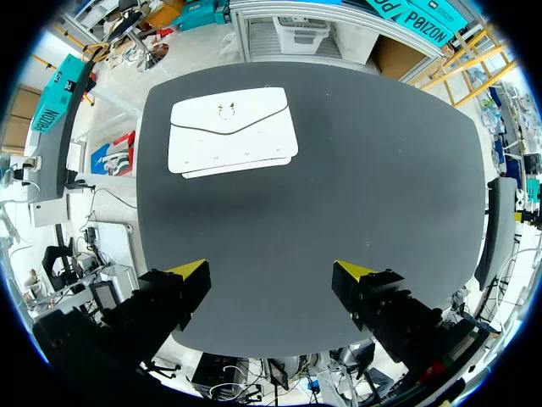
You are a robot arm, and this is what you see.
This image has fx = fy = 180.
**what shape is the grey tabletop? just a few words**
rectangle with rounded corners

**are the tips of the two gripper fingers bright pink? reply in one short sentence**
no, the gripper tips are yellow.

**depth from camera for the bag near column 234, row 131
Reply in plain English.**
Approximately 253 millimetres.

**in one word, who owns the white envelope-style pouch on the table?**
unknown

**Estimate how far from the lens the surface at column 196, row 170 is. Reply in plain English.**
Roughly 247 millimetres.

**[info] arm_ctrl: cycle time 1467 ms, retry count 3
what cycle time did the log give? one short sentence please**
the log gave a cycle time of 1467 ms.

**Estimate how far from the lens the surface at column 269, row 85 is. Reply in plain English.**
312 millimetres from the camera.

